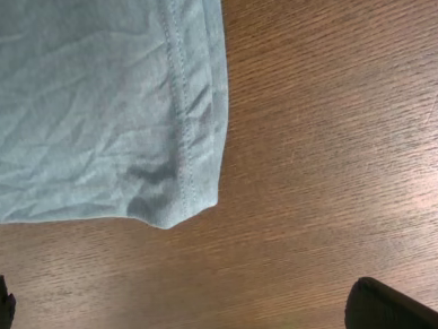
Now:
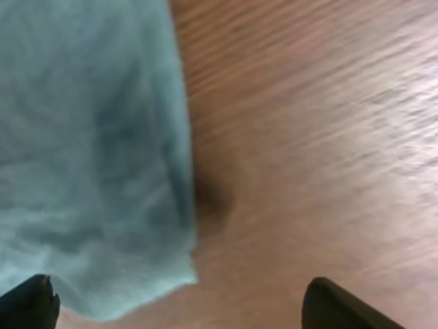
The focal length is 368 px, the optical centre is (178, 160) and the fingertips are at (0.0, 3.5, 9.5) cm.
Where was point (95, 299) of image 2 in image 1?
[161, 213]
